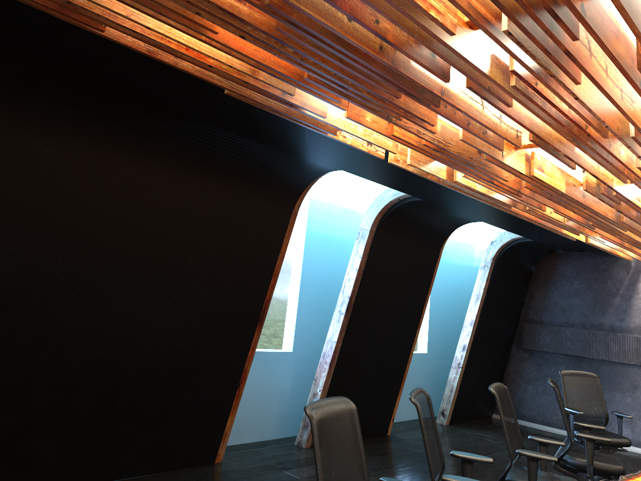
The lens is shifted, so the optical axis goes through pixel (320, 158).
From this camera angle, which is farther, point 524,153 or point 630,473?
point 630,473

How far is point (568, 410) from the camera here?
6.58 metres

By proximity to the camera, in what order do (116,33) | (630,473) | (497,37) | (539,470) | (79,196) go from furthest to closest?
(630,473) → (539,470) → (79,196) → (116,33) → (497,37)

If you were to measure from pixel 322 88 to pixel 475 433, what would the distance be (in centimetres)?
759

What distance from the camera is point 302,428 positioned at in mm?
6756

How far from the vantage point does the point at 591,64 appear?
2574 mm

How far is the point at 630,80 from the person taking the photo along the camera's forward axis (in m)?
2.60

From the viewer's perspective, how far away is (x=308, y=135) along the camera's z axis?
4475 mm

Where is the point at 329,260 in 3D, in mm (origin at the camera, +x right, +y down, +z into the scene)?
(132, 1491, 7970)

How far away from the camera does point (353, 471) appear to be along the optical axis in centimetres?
304

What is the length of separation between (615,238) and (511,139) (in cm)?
461

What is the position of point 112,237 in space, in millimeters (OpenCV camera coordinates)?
(-1713, 651, 4531)

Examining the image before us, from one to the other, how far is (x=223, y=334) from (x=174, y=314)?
65cm

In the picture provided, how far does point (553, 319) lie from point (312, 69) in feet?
28.6

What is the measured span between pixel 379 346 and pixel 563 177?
11.9 feet

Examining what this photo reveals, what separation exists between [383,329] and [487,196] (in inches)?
110

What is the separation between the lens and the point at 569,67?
8.42 ft

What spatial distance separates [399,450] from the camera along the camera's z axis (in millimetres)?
7025

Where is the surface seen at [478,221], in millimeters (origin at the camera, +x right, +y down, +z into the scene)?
(2185, 874, 7588)

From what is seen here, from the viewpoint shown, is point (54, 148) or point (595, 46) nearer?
point (595, 46)

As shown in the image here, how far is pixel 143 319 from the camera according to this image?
191 inches

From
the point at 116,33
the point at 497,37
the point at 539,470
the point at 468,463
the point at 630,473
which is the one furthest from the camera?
the point at 630,473

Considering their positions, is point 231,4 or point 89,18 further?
point 89,18
